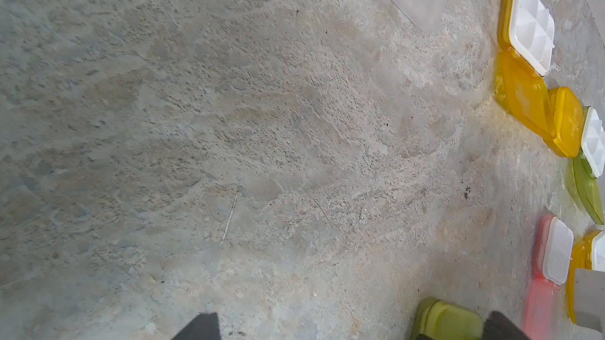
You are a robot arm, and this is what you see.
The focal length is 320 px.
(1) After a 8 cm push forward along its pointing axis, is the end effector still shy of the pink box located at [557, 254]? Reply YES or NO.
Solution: YES
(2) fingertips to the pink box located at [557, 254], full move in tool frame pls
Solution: right by 23.3 cm, down by 17.4 cm, forward by 20.0 cm
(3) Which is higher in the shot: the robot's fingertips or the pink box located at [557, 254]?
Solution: the pink box located at [557, 254]
